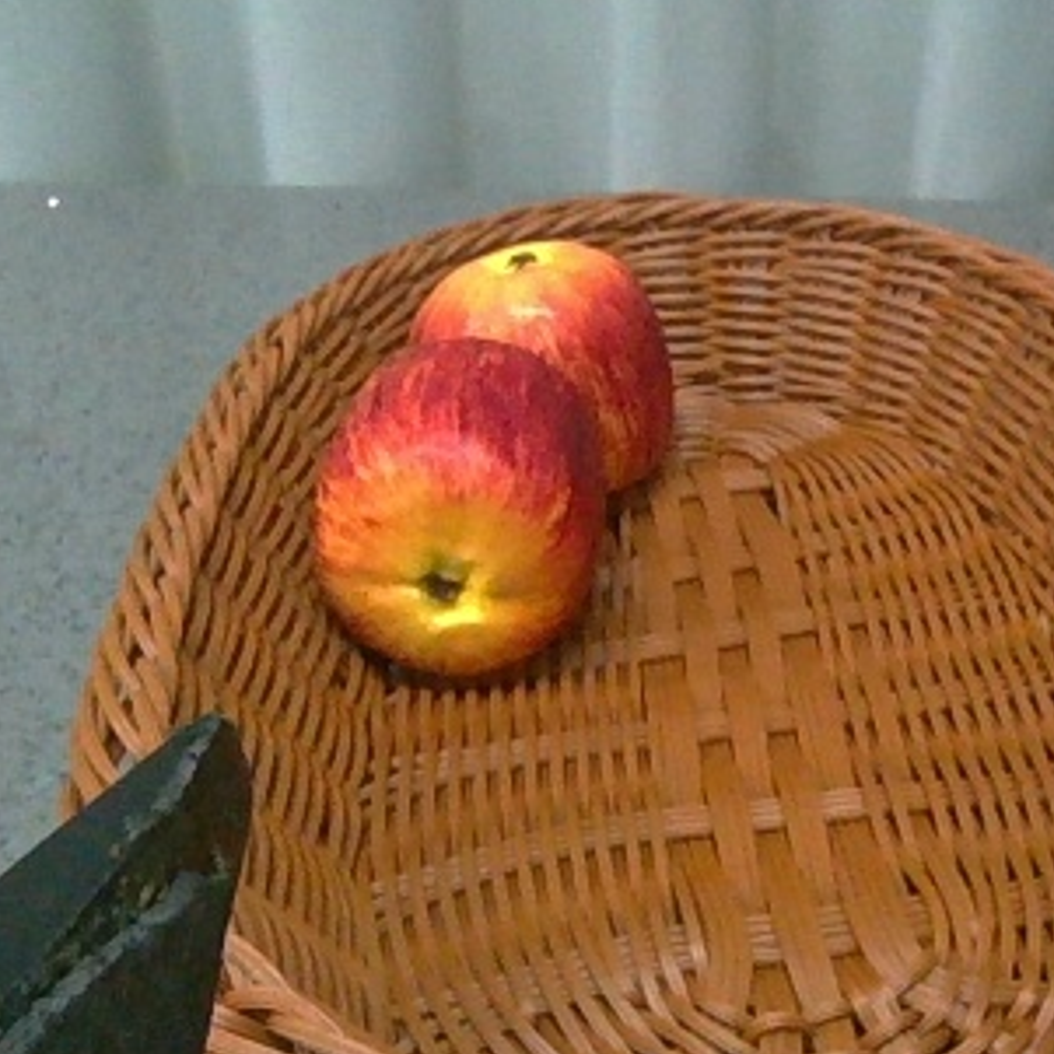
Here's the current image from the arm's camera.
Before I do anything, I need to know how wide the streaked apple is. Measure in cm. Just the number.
6.3
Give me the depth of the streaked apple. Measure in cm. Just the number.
29.3
